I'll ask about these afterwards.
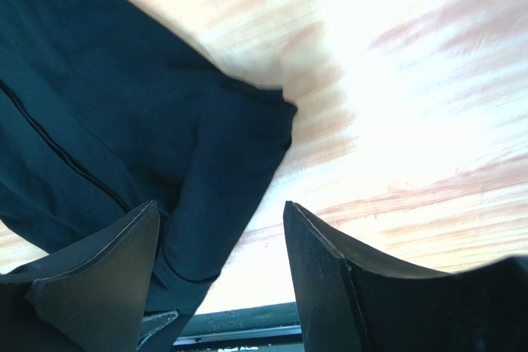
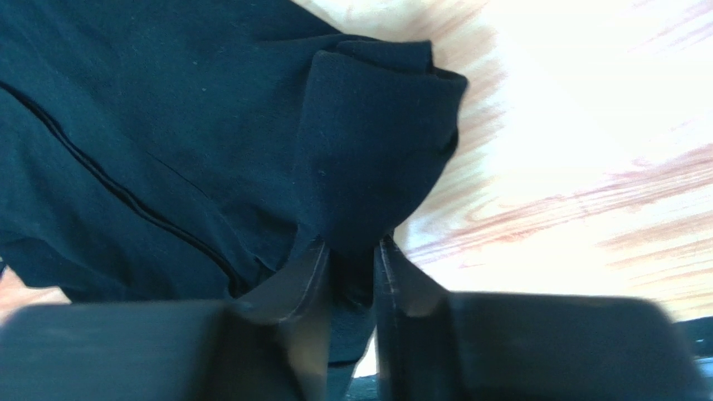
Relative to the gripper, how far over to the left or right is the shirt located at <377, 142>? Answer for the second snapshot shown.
right 0.9 centimeters
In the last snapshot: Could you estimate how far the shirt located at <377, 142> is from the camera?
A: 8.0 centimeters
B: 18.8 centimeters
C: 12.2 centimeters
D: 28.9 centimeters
C
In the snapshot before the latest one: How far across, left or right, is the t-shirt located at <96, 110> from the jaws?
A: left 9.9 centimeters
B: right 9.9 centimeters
A
